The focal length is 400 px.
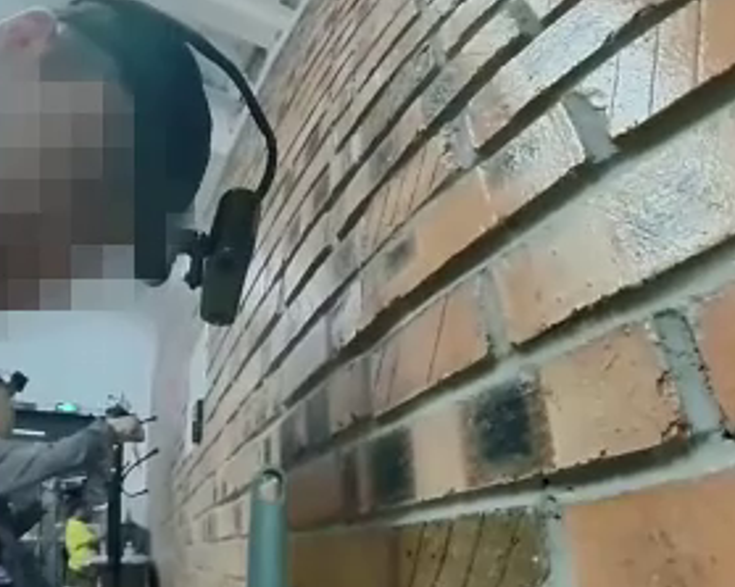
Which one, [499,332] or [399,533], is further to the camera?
[399,533]

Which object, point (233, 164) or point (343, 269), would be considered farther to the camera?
point (233, 164)

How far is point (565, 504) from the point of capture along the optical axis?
123mm

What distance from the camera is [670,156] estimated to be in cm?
13.1

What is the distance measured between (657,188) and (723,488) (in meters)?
0.113

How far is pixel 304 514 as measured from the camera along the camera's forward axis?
317 millimetres

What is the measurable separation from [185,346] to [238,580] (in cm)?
108.2

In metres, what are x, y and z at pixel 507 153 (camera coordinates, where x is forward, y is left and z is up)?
(0.212, -0.072, 0.079)

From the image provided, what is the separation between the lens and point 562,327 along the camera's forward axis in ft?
0.497

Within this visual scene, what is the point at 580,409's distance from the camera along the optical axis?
0.132 m

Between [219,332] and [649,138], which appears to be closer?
[649,138]

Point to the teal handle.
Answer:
(267, 554)

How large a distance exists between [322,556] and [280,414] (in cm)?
16.8

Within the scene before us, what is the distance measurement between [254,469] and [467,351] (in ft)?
1.249

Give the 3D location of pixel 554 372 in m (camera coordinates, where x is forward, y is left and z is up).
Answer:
(0.148, -0.076, -0.030)

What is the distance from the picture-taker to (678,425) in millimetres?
99

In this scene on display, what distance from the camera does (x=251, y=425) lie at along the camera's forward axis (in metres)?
0.502

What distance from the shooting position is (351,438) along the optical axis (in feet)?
0.898
